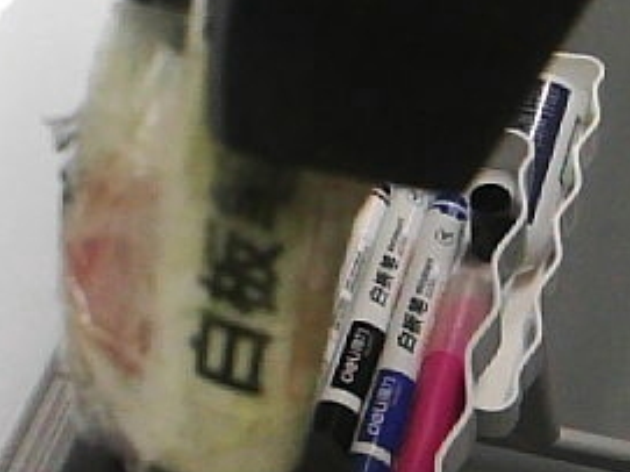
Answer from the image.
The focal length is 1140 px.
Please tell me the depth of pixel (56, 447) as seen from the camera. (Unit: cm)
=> From the look of it, pixel (56, 447) is 23.5cm from the camera.
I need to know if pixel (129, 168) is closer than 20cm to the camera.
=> yes
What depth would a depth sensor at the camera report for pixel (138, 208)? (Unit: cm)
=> The camera sees pixel (138, 208) at a depth of 8.7cm.
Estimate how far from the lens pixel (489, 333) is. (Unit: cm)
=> Measured from the camera, pixel (489, 333) is 41.8cm away.
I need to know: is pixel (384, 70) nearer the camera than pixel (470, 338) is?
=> yes
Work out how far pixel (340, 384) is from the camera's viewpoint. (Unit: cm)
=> The camera's distance to pixel (340, 384) comes out to 41.3cm.
